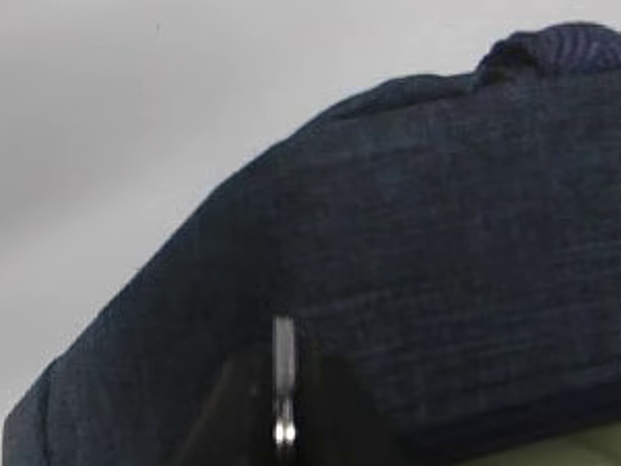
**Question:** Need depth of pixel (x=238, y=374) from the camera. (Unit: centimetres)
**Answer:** 11.2

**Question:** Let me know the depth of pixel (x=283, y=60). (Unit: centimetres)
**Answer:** 42.2

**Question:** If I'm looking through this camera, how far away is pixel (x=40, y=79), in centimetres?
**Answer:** 37.5

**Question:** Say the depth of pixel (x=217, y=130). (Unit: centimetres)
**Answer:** 38.9

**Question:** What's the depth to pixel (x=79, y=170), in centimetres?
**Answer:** 35.6

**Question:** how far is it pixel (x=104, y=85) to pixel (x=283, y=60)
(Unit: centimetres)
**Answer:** 7.9

